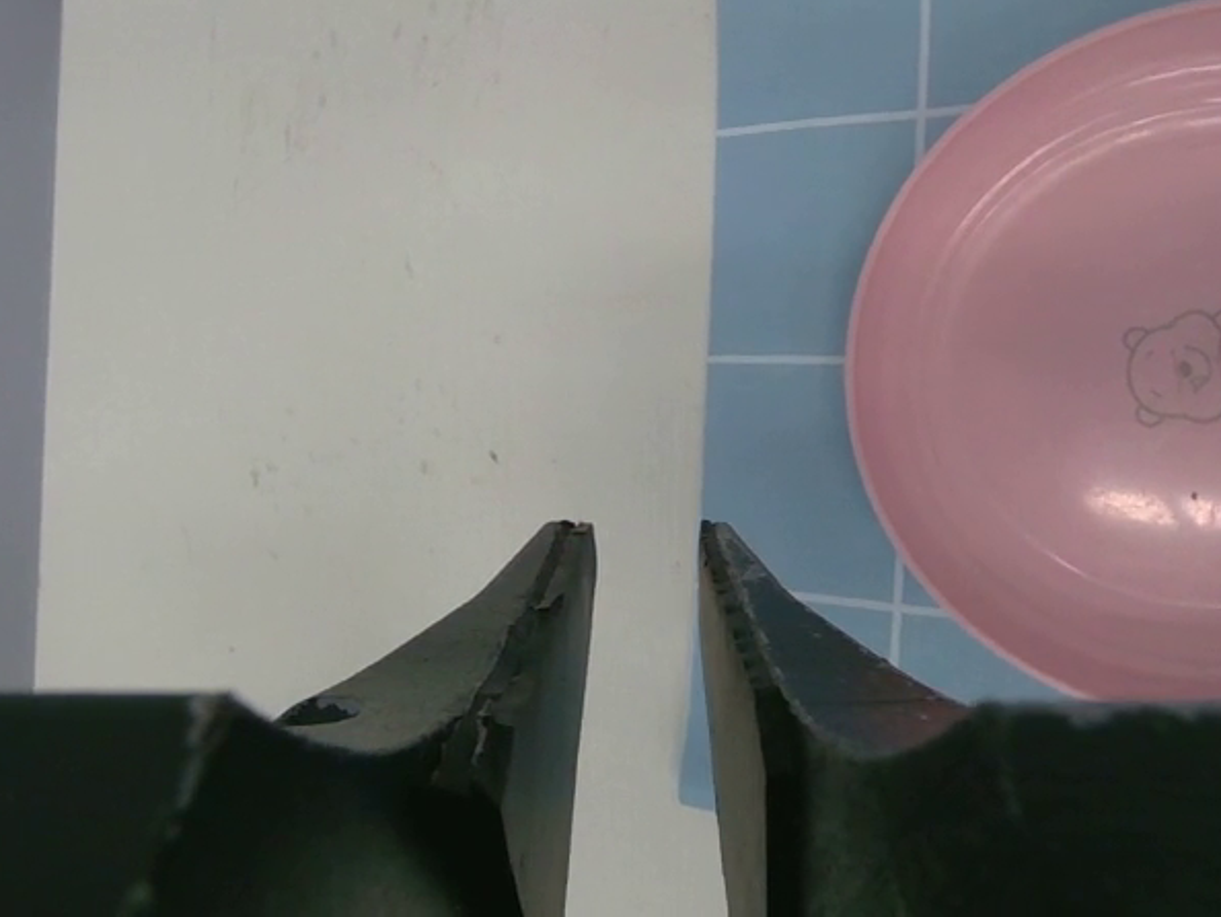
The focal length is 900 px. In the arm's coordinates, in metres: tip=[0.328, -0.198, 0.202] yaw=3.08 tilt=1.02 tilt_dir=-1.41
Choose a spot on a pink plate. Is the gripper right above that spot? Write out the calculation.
Pink plate: at (1180, 346)
Where the gripper would land: (814, 531)
Gap right in the picture ≈ 0.111 m
Gap up in the picture ≈ 0.054 m
Picture right, in the arm's axes = (cos(yaw), sin(yaw)) = (cos(3.08), sin(3.08)) = (-0.998, 0.062)
Picture up, in the arm's axes = (-sin(yaw), cos(yaw)) = (-0.062, -0.998)
Move = gap right * picture right + gap up * picture up = 0.111 * (-0.998, 0.062) + 0.054 * (-0.062, -0.998) = (-0.114, -0.047) m
Goal = tip + move = (0.328, -0.198) + (-0.114, -0.047) = (0.214, -0.245) m
Length of the move = sqrt((-0.114)^2 + (-0.047)^2) = 0.123 m
Lined up (within 0.02 m)? 0.123 >= 0.02, so no
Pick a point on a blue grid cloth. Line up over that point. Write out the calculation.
Blue grid cloth: at (878, 21)
Where the gripper would land: (814, 531)
Gap right in the picture ≈ 0.027 m
Gap up in the picture ≈ 0.173 m
Picture right, in the arm's axes = (cos(yaw), sin(yaw)) = (cos(3.08), sin(3.08)) = (-0.998, 0.062)
Picture up, in the arm's axes = (-sin(yaw), cos(yaw)) = (-0.062, -0.998)
Move = gap right * picture right + gap up * picture up = 0.027 * (-0.998, 0.062) + 0.173 * (-0.062, -0.998) = (-0.038, -0.171) m
Goal = tip + move = (0.328, -0.198) + (-0.038, -0.171) = (0.290, -0.369) m
Length of the move = sqrt((-0.038)^2 + (-0.171)^2) = 0.175 m
Lined up before the move (within 0.02 m)? 0.175 >= 0.02, so no
